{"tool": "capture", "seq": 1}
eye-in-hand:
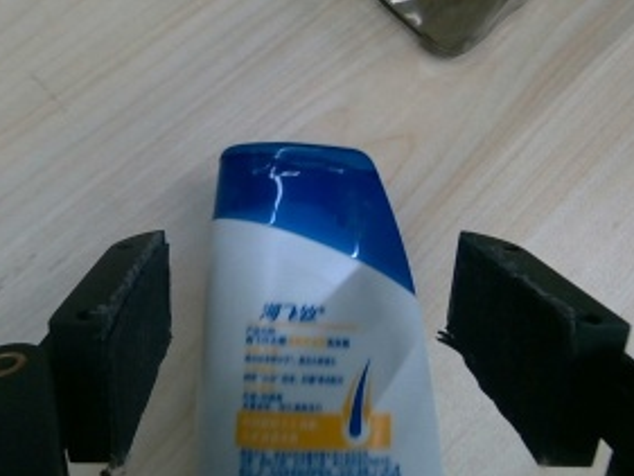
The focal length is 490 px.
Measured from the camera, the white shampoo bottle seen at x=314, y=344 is eleven centimetres away.
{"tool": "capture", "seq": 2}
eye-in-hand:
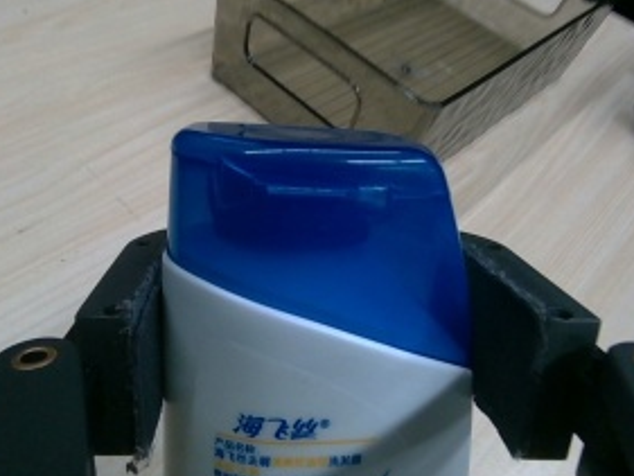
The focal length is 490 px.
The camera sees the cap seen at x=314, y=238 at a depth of eight centimetres.
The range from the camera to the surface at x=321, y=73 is twenty-six centimetres.
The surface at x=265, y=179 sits seven centimetres from the camera.
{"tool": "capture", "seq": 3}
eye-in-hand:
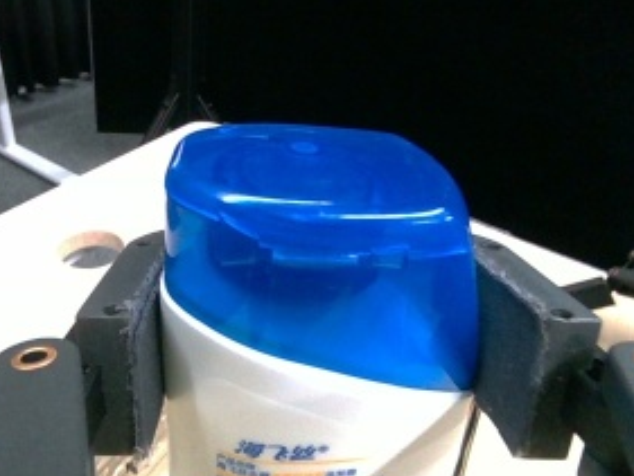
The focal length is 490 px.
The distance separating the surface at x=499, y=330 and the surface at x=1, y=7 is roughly two hundred twenty-two centimetres.
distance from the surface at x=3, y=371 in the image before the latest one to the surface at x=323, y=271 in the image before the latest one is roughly five centimetres
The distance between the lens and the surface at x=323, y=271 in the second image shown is eight centimetres.
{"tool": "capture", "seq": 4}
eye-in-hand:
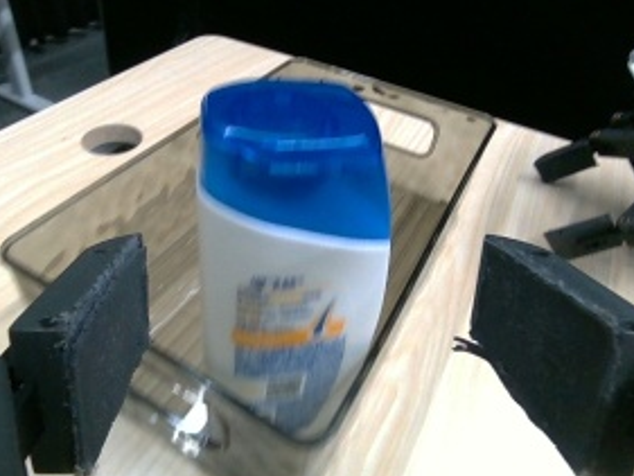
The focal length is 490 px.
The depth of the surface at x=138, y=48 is one hundred fifty centimetres.
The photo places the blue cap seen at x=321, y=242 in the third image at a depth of seven centimetres.
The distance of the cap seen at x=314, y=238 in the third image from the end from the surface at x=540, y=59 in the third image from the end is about twenty-nine centimetres.
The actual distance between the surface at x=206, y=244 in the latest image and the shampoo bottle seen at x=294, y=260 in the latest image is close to three centimetres.
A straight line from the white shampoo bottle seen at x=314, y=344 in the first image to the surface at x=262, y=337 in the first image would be one centimetre long.
